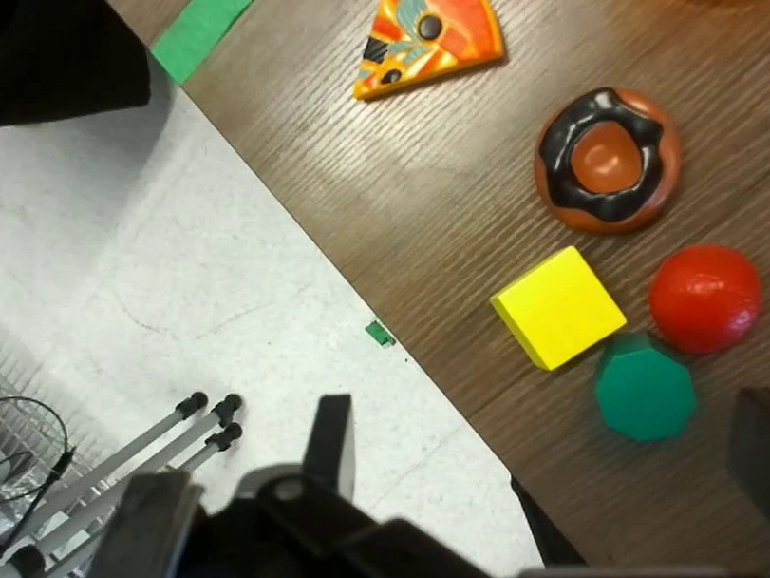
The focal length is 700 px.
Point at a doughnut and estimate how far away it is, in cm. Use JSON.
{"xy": [606, 160], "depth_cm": 28.3}
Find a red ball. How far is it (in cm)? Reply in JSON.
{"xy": [707, 298], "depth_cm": 27.4}
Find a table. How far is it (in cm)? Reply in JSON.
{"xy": [383, 210], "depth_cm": 33.4}
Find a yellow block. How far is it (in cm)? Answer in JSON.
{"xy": [559, 310], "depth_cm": 29.7}
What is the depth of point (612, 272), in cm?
31.4
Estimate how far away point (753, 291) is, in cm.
27.2
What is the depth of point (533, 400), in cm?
33.6
